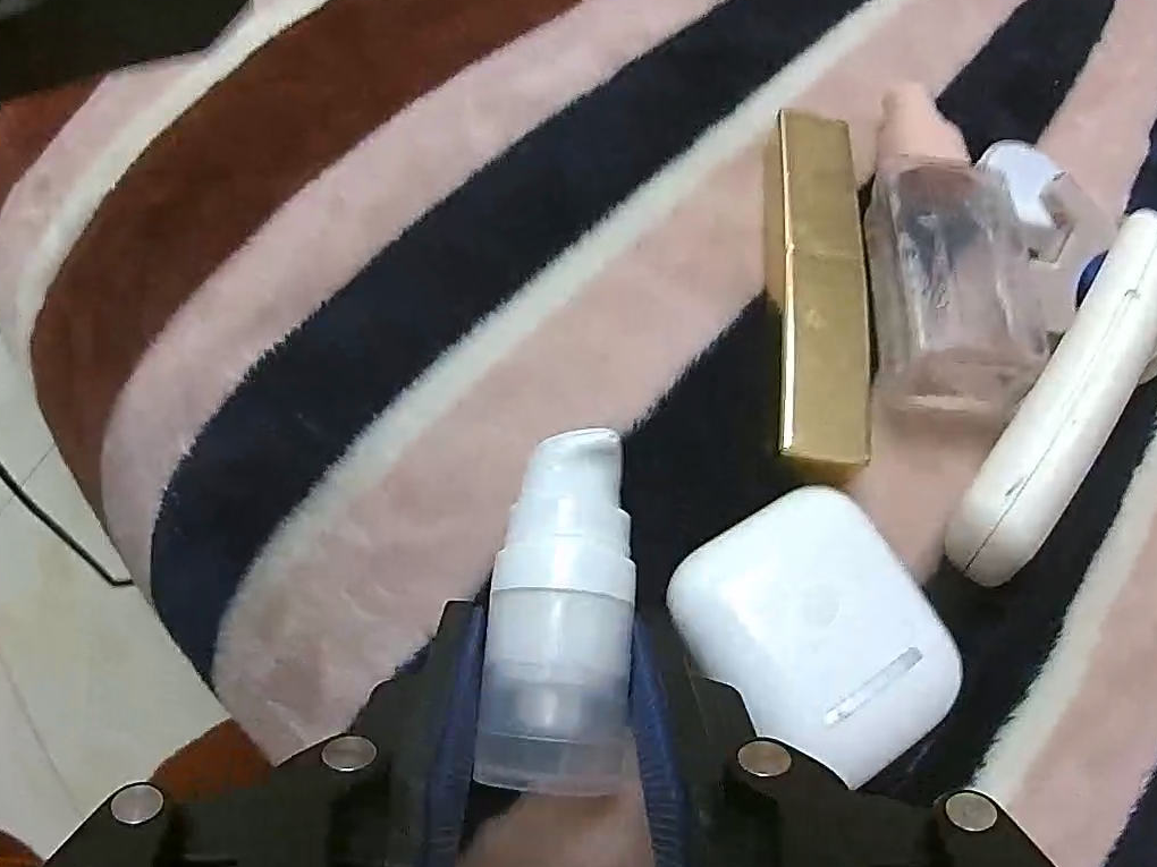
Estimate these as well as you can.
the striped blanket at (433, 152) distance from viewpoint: 0.165 m
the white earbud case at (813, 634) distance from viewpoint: 0.103 m
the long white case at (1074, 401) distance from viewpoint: 0.095 m
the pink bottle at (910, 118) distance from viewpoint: 0.139 m
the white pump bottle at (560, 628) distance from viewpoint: 0.107 m
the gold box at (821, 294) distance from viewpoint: 0.128 m
